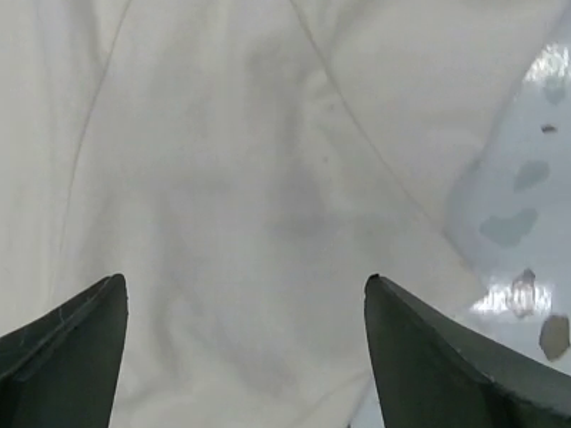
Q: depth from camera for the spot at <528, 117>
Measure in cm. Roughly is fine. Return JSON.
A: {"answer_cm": 22}
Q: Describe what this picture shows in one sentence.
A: Two dark gripper fingers are held over a piece of pale fabric with visible seams, lying on a shiny, light surface with grey spots.
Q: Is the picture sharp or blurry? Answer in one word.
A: Blurry
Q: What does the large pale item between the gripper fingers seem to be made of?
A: It seems to be made of cloth.
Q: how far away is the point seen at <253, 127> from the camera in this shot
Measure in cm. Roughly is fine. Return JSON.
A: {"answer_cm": 23}
